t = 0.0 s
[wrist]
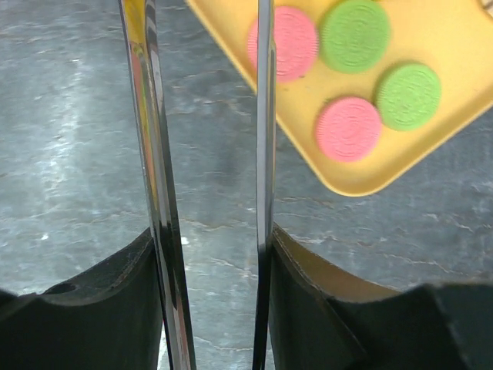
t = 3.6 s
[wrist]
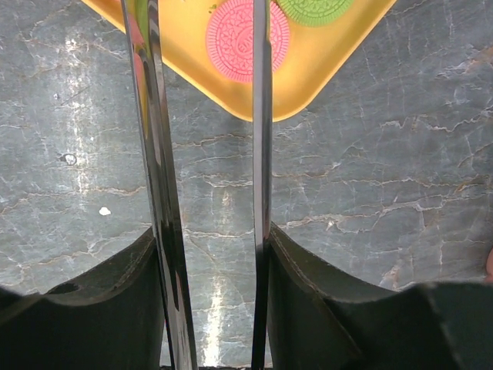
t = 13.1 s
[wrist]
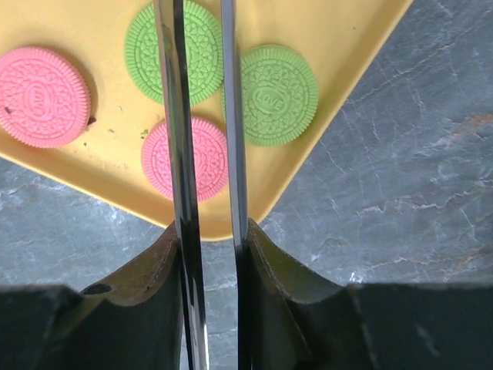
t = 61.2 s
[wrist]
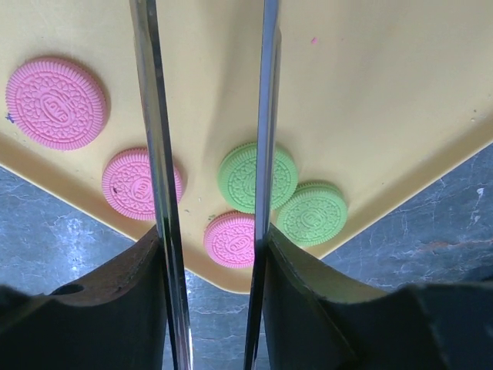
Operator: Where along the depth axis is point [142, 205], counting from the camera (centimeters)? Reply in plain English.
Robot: Close to 18.7 centimeters.
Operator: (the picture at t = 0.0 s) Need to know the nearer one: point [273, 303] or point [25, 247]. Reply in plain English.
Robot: Going with point [273, 303].
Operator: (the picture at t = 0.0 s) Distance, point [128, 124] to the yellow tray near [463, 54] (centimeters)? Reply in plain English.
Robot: My estimate is 23.1 centimeters.
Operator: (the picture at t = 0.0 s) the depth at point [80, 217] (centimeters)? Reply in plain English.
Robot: Its depth is about 22.5 centimeters.
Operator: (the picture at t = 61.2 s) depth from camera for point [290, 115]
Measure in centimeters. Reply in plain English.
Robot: The camera is 17.5 centimeters from point [290, 115].
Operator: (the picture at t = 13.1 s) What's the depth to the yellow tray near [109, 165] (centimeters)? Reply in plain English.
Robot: It's about 16.3 centimeters away.
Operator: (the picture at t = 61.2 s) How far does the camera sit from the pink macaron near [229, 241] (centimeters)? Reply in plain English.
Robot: 21.2 centimeters, roughly.
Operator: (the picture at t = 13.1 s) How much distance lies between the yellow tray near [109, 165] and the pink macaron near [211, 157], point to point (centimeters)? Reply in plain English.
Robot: Somewhere around 5.2 centimeters.
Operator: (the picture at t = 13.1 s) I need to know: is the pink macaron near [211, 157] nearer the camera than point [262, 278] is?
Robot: No
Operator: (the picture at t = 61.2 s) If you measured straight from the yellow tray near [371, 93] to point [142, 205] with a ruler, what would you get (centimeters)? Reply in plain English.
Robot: My estimate is 13.7 centimeters.
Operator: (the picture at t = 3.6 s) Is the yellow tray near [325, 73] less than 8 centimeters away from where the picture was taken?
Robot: No
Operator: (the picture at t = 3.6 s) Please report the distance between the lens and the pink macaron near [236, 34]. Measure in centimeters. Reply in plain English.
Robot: About 17.5 centimeters.
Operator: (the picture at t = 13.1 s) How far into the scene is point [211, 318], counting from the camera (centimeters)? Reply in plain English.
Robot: I'd estimate 21.6 centimeters.
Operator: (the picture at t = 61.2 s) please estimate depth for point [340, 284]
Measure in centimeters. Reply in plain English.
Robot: About 7.8 centimeters.
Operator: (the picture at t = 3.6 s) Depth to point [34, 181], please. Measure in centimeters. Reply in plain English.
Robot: Point [34, 181] sits about 20.1 centimeters away.
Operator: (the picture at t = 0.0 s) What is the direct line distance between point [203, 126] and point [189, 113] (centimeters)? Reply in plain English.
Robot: Best guess: 1.3 centimeters.
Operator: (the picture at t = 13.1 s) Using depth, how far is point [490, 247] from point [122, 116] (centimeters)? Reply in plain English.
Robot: About 22.7 centimeters.
